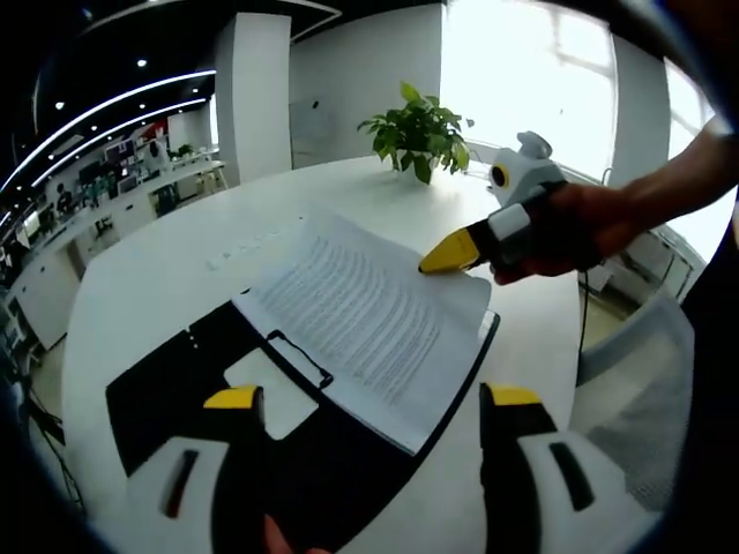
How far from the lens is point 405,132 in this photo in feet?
2.342

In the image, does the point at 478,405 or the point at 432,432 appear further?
the point at 478,405

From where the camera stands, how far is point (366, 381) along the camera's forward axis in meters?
0.221

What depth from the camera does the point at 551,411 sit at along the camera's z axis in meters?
0.183

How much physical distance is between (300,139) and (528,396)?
12.455ft

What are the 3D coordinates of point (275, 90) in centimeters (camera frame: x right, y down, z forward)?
(-111.2, -213.5, 201.3)

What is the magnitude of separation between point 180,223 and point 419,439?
0.820 metres

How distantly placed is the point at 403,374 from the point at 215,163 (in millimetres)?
2608

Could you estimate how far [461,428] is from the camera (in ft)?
0.609

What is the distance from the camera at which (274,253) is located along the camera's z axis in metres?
0.426

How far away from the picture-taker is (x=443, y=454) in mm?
167

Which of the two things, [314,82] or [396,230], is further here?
[314,82]

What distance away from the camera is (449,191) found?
0.804 metres

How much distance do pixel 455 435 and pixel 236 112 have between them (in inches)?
115.01

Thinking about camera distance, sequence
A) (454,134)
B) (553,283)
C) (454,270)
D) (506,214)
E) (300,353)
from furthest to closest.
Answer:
(454,134), (553,283), (300,353), (454,270), (506,214)

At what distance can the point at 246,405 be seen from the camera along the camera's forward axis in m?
0.080

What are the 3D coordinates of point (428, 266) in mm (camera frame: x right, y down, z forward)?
(44, -9, 189)

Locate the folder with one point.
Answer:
(174, 382)
